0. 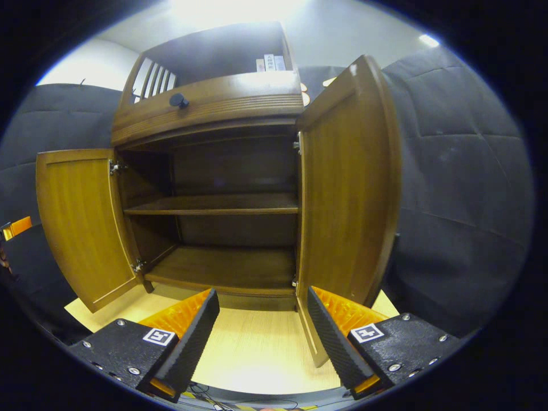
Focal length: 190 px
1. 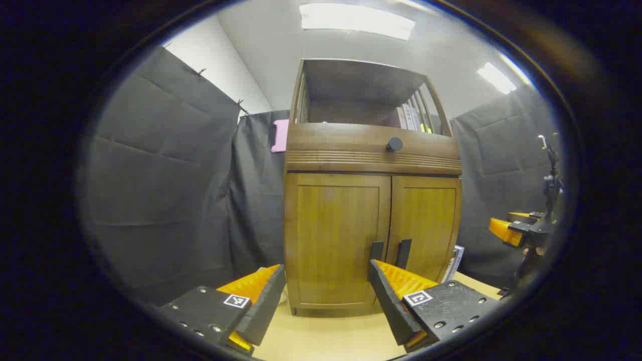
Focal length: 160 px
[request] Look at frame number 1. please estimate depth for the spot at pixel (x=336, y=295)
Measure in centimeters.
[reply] 25
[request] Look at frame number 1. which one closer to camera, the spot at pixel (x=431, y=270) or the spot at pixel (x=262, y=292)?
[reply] spot at pixel (x=262, y=292)
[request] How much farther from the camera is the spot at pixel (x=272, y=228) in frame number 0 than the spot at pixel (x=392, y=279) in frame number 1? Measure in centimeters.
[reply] 66
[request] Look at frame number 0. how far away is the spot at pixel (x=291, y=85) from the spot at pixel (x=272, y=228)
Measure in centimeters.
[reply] 59
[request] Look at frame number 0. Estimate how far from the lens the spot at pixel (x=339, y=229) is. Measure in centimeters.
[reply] 23
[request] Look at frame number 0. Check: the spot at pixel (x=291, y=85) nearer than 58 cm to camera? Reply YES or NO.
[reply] YES.
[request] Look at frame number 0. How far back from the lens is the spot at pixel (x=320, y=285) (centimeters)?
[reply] 29
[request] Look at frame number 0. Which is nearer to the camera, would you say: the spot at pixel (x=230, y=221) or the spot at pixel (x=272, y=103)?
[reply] spot at pixel (x=272, y=103)
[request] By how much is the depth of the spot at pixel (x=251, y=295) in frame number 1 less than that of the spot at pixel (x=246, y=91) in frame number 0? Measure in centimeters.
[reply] 27
